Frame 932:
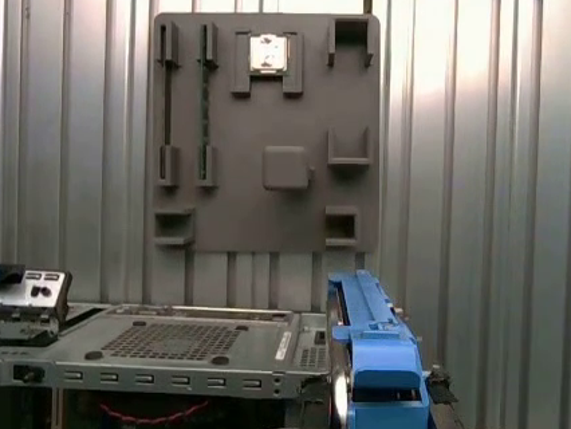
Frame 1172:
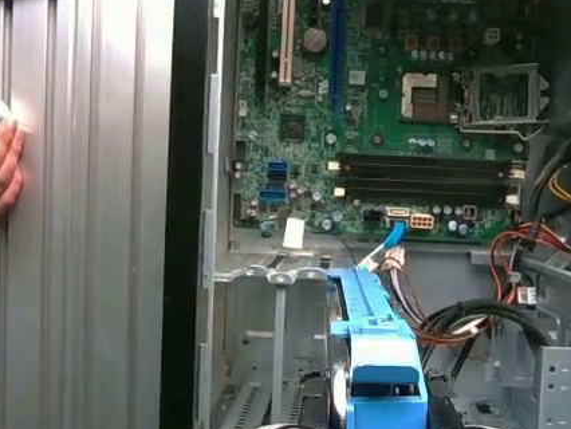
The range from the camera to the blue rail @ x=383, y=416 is 5 inches.
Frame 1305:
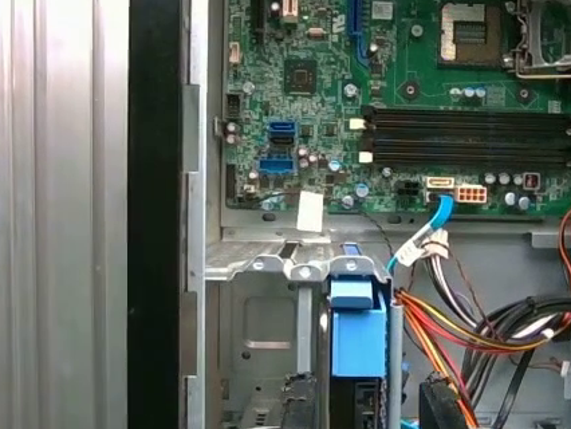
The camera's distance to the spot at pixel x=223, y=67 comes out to 14 inches.
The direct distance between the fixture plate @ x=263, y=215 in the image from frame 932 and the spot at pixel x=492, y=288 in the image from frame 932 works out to 9 inches.
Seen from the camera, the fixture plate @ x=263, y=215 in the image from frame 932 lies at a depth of 19 inches.
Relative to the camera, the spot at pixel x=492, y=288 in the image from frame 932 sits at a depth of 19 inches.
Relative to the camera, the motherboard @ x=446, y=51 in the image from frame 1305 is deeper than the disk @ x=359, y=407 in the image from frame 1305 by 5 inches.
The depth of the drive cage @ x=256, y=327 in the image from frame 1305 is 15 inches.
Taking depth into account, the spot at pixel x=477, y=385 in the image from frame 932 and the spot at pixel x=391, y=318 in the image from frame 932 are 15 inches apart.
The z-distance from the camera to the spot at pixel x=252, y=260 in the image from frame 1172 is 16 inches.
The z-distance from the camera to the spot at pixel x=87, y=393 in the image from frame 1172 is 19 inches.
